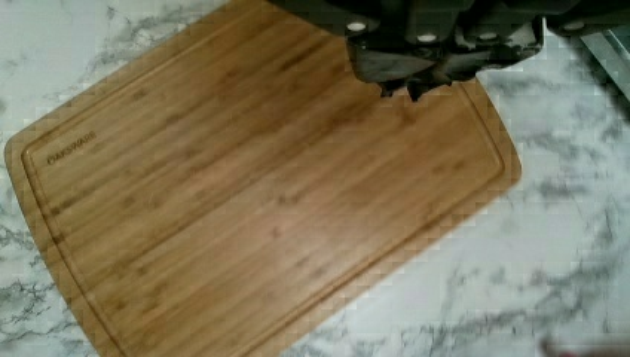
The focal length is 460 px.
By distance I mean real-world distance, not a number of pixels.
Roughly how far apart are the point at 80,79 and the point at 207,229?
197 millimetres

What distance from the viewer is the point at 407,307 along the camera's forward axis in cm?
42.3

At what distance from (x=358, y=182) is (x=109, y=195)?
0.227 metres

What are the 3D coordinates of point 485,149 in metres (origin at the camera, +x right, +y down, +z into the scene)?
(0.153, -0.023, 0.430)

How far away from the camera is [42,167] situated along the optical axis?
0.420 meters

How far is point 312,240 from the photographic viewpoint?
0.414m

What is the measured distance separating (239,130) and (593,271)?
0.359m

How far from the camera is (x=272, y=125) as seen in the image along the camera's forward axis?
16.87 inches

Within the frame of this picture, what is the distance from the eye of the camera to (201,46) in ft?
1.440

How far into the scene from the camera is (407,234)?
418 mm

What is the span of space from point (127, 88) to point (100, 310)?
20.2 centimetres

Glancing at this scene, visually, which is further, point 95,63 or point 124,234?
point 95,63

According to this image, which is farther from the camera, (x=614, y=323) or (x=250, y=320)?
(x=614, y=323)

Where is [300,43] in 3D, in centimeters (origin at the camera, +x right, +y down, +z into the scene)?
(-2.0, -12.5, 44.1)

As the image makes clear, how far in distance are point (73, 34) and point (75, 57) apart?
24 millimetres

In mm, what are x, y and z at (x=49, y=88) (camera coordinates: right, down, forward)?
(-264, -83, 446)

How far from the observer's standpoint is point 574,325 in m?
0.429

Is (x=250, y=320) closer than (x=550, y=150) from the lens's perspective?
Yes

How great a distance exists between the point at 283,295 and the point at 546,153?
28.6cm

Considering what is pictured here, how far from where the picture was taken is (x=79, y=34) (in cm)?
45.6

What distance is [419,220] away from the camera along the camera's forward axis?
0.420m
